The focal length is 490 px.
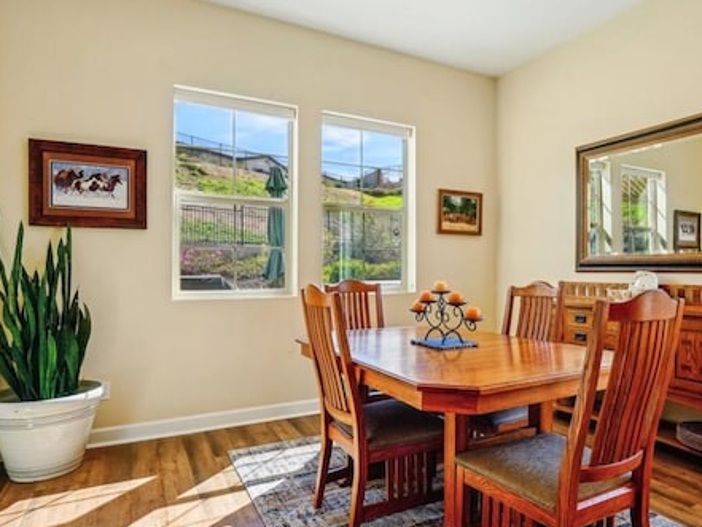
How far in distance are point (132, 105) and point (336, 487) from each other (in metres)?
2.57

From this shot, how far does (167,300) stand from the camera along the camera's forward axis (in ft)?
10.8

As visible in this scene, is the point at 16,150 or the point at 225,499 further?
the point at 16,150

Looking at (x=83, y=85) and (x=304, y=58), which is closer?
(x=83, y=85)

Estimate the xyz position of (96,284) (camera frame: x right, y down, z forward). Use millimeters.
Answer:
(-1512, 129, 3131)

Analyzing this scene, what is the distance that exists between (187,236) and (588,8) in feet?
10.2

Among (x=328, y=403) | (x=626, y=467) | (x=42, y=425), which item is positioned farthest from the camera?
(x=42, y=425)

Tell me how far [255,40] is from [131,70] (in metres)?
0.85

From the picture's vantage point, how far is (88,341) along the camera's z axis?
9.92 ft

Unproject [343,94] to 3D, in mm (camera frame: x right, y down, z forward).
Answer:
(-45, -1285, 3822)

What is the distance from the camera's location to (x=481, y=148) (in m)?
4.41

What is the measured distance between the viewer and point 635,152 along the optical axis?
3.15 meters

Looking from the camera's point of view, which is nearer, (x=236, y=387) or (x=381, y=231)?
(x=236, y=387)

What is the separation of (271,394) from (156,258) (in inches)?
47.2

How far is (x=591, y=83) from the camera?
350cm

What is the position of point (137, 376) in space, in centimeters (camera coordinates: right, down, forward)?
(-132, 71, 322)

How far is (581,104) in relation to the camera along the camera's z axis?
141 inches

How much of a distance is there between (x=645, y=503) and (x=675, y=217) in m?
2.10

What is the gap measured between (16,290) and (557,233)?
139 inches

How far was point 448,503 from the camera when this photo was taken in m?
1.69

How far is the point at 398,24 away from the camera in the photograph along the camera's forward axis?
3573 millimetres

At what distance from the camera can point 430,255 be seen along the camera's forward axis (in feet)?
13.6

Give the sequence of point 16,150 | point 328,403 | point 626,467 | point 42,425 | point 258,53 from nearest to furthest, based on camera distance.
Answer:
point 626,467 → point 328,403 → point 42,425 → point 16,150 → point 258,53
